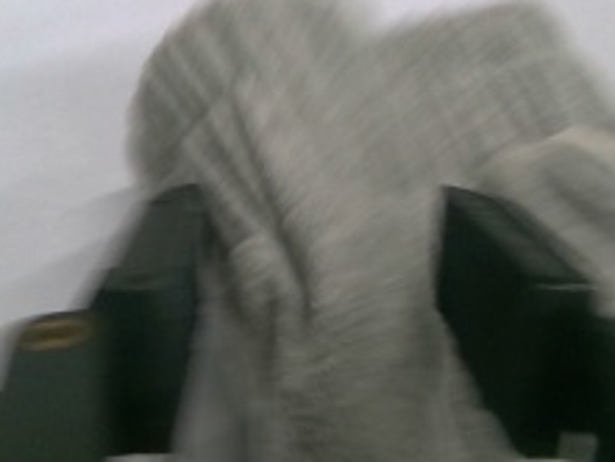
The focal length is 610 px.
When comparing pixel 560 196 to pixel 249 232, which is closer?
pixel 249 232

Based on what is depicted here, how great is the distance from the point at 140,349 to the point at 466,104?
0.591ft

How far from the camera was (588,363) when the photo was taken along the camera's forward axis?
0.075 meters

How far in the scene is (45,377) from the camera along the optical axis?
60 millimetres

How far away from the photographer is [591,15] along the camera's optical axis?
0.286 meters

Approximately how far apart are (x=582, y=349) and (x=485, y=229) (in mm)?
23

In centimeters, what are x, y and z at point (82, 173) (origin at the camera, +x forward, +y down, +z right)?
(15.9, -1.5, -6.1)

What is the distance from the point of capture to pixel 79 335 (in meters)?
0.067

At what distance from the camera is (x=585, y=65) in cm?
26.4

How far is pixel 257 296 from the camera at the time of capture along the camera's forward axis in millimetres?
127

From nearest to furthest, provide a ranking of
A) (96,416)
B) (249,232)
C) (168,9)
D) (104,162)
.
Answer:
1. (96,416)
2. (249,232)
3. (104,162)
4. (168,9)

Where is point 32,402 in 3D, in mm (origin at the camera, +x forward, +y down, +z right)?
(57, 17, -27)

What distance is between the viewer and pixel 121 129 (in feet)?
0.556

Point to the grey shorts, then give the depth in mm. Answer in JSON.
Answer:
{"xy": [338, 310], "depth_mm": 128}

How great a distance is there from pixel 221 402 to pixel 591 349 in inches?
3.53

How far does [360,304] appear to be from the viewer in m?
0.130

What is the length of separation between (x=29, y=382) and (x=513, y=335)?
6.1 centimetres
